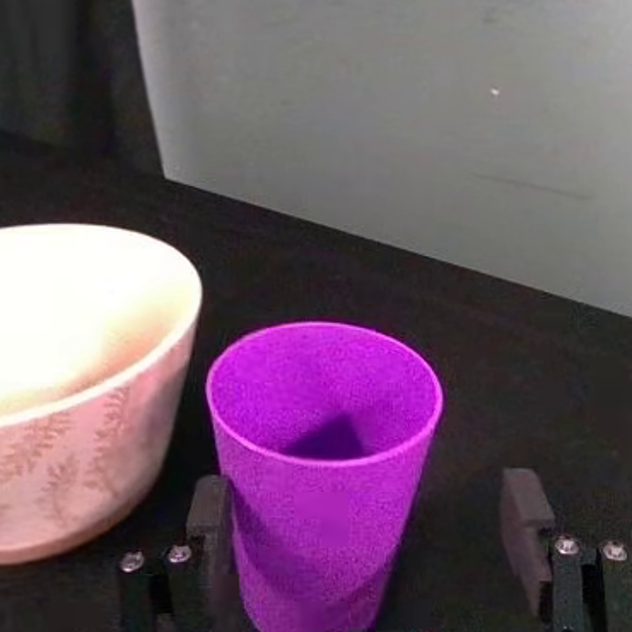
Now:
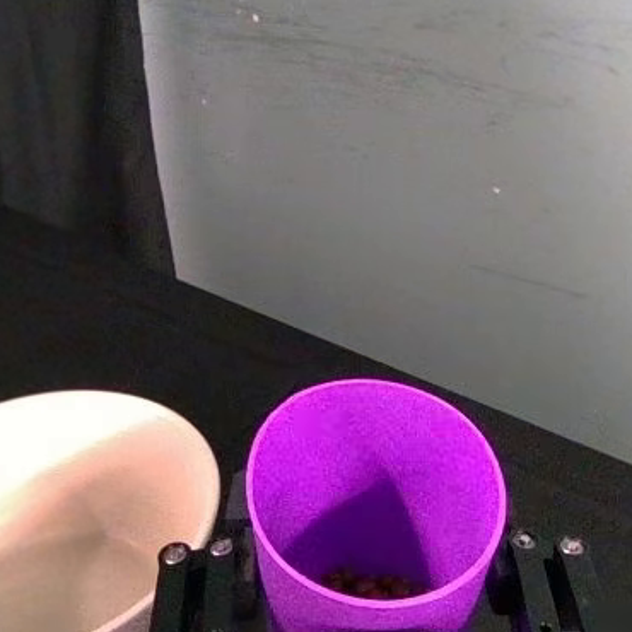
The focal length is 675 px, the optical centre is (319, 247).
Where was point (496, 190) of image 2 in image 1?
[494, 91]
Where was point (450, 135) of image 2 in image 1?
[445, 37]
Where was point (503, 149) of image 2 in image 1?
[500, 47]
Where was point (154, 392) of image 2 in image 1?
hidden
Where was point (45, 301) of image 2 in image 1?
[30, 199]
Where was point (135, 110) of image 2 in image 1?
[122, 31]
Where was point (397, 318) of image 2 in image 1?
[396, 237]
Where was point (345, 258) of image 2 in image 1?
[342, 178]
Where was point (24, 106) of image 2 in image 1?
[9, 33]
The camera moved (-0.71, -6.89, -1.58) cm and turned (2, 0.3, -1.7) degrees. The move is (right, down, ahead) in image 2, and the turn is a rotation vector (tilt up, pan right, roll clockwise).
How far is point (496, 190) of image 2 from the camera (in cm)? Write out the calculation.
Same point in image 1: (494, 91)
Lens distortion: small
With the camera's turn undone = (494, 91) rotated by (-2, -0.3, 1.7) degrees = (493, 121)
Parallax in y = 121 − 190 = -69 px
Pixels from centre = 121 − 247 = -126 px
Depth = (focal length × move down − pixels from centre × move ahead) / parallax = (675 × (-6.89) − (-126) × (-1.58)) / (-69) = (-4650.75 − 199.08) / (-69) = -4849.83 / (-69) = 70.3 cm
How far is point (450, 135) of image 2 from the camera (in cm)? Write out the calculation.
Same point in image 1: (445, 37)
Lens distortion: small
With the camera's turn undone = (445, 37) rotated by (-2, -0.3, 1.7) degrees = (446, 66)
Parallax in y = 66 − 135 = -69 px
Pixels from centre = 66 − 247 = -181 px
Depth = (focal length × move down − pixels from centre × move ahead) / parallax = (675 × (-6.89) − (-181) × (-1.58)) / (-69) = (-4650.75 − 285.98) / (-69) = -4936.73 / (-69) = 71.5 cm
